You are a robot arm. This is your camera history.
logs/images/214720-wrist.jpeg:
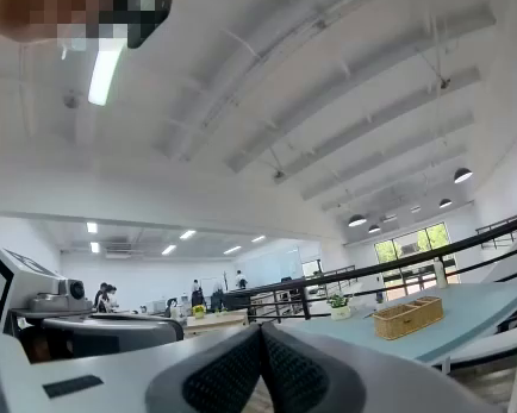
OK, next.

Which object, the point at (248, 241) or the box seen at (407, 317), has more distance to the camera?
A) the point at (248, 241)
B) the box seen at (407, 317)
A
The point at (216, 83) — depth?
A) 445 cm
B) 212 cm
B
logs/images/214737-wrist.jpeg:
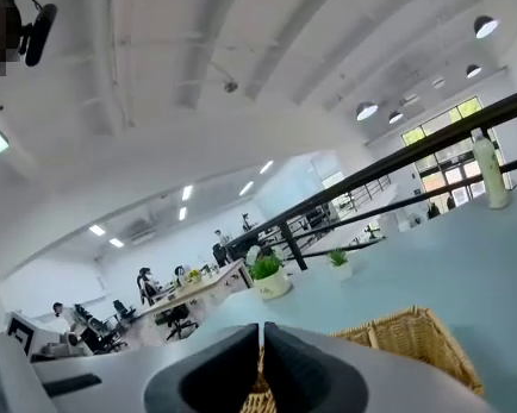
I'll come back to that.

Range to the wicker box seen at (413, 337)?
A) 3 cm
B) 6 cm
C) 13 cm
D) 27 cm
C
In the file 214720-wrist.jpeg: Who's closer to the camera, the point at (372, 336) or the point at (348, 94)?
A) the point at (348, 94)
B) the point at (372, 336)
B
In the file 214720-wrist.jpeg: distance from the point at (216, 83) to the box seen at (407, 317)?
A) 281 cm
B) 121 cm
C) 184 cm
A
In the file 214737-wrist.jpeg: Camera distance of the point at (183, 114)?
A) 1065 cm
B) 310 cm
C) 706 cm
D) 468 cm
B
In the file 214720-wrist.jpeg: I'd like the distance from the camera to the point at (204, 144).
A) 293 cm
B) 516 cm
A
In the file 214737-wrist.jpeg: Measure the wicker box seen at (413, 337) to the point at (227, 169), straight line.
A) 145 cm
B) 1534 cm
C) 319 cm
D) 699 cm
C
